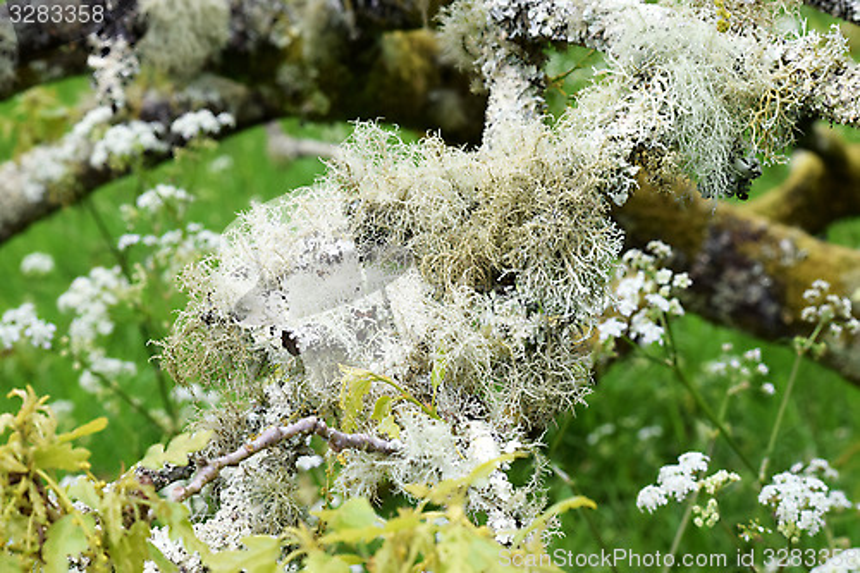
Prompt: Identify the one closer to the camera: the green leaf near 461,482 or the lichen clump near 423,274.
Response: The green leaf is nearer.

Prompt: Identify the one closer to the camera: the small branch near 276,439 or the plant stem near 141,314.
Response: The small branch is nearer.

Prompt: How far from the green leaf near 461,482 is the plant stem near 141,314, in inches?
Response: They're about 22.8 inches apart.

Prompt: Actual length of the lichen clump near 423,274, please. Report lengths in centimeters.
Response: 21.4 centimeters or so.

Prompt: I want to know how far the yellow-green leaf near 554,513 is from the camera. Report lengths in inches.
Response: Close to 21.0 inches.

